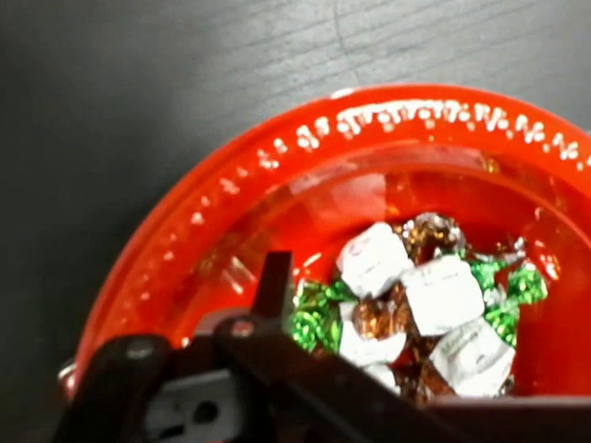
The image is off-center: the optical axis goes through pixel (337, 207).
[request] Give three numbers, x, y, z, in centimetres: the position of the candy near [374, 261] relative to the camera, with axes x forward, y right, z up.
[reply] (18.1, 1.1, -1.7)
